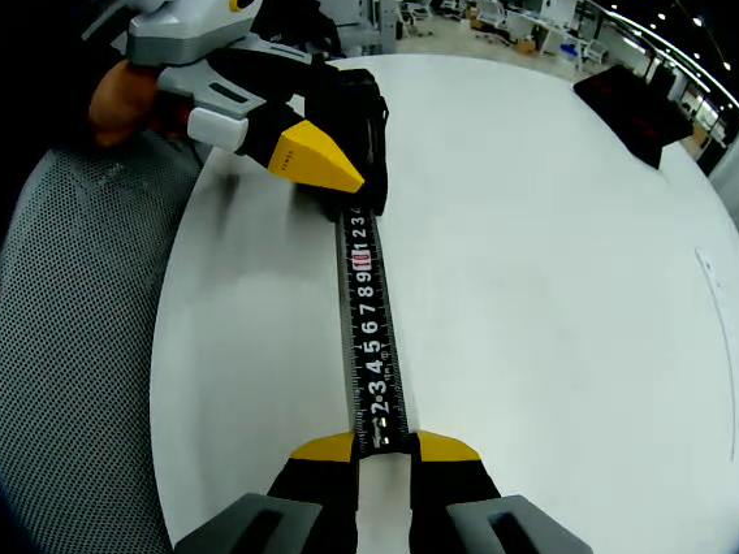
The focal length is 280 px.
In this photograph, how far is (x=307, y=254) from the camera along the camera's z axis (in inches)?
6.69

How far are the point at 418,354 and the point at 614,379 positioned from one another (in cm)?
13.8

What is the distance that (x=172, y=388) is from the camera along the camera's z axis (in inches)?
5.20

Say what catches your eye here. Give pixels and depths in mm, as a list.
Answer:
- blade [370, 342]: 120 mm

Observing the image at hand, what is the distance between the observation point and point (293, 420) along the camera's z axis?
0.12 meters

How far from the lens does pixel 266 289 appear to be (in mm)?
160

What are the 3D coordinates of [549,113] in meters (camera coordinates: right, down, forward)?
(0.234, -0.225, 0.261)

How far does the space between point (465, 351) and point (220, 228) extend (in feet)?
0.62

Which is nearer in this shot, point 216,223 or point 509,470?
point 509,470

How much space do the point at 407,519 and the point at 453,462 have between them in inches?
2.50

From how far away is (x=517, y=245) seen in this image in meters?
0.17

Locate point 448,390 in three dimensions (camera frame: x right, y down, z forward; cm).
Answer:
(4.0, 5.7, 12.7)

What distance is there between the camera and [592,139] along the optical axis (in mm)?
240

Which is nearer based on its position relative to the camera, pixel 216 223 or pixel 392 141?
pixel 216 223

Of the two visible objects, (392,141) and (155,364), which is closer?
(155,364)

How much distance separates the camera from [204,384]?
13.4cm

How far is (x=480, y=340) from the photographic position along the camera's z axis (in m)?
0.14

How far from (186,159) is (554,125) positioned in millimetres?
430
